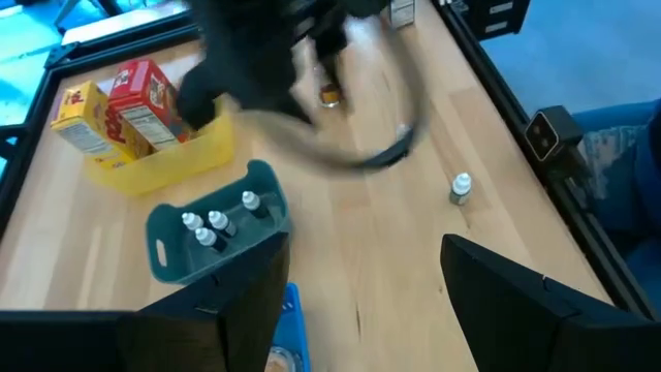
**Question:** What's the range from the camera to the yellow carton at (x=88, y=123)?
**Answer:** 38.8 cm

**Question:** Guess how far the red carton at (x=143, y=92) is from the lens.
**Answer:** 38.8 cm

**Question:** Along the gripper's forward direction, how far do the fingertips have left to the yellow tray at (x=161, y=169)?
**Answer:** 32.2 cm

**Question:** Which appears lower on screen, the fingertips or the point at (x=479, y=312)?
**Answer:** The point at (x=479, y=312)

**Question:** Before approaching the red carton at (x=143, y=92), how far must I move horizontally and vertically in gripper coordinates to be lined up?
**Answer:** Left by 23.4 cm, up by 2.9 cm

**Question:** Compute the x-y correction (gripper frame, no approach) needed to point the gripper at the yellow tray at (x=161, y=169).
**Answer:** Left by 23.7 cm, down by 7.0 cm

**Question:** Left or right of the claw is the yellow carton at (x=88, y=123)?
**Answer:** Left

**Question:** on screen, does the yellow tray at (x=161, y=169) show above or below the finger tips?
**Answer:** Above

